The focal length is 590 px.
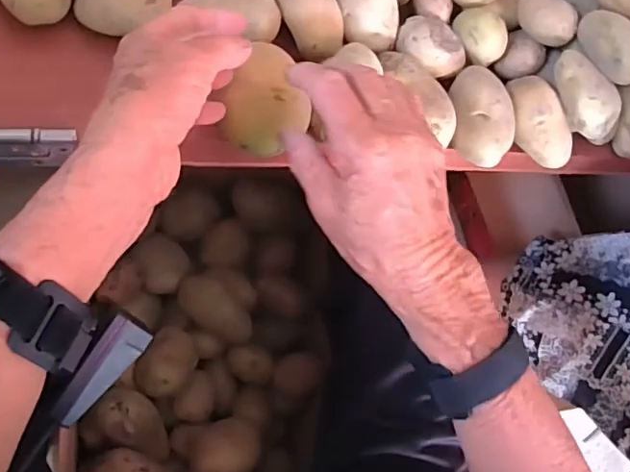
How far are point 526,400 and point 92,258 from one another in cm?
23.0

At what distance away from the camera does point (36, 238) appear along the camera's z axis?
0.225m

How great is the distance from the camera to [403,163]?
0.289 m

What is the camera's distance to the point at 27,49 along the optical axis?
366 mm

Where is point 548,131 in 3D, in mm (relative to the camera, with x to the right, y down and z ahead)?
(197, -85, 465)

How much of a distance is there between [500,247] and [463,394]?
1.765 feet

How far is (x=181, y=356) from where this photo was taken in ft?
1.884

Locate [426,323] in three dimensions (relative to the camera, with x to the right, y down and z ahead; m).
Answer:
(0.057, 0.045, 0.297)

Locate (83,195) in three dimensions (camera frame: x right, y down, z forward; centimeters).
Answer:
(-9.6, -1.6, 23.3)

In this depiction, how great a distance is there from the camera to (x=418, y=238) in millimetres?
294

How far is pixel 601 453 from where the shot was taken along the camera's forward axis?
35.62 inches

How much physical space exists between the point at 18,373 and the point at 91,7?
0.268m

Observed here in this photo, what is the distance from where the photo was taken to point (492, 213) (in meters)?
0.798

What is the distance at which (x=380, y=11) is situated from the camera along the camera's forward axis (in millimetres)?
438

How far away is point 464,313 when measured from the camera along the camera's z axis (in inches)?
11.73
